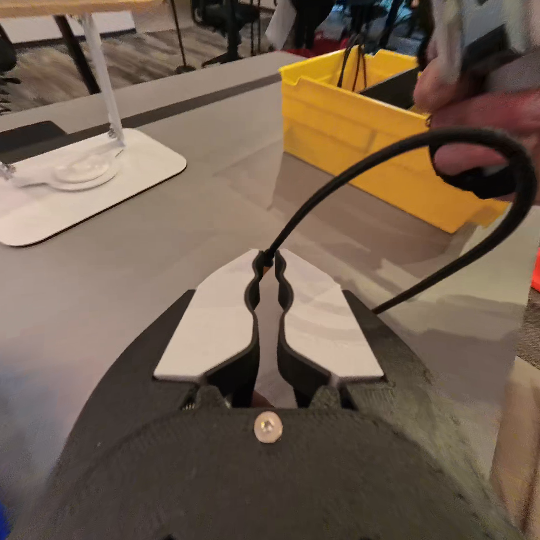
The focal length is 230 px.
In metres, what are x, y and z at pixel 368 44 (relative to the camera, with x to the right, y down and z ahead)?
(1.444, -3.308, 3.328)

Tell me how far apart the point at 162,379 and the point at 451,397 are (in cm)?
20.9

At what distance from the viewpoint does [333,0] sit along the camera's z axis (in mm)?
2463

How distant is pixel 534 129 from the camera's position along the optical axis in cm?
11.9

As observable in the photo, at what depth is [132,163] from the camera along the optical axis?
32.0 cm

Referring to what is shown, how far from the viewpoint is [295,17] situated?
2.603 metres

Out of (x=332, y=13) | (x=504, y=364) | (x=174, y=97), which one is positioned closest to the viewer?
(x=504, y=364)

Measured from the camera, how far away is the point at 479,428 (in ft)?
0.526

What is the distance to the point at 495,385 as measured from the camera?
0.582 ft

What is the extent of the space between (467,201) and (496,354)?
0.151 metres

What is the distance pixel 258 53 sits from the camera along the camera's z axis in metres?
3.163

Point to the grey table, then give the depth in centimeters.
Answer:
[146, 277], 21.8 centimeters

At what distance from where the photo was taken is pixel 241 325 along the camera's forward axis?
7.8cm

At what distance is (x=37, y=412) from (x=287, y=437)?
20.2 cm

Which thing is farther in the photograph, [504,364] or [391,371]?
[504,364]

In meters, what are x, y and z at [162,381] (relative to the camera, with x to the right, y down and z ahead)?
(-0.029, 0.031, 0.062)

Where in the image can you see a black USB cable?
(376, 159)

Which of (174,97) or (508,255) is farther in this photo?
(174,97)

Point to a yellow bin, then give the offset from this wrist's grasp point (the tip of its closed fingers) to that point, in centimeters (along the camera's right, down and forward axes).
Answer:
(365, 117), offset (10.5, -15.8, 10.7)
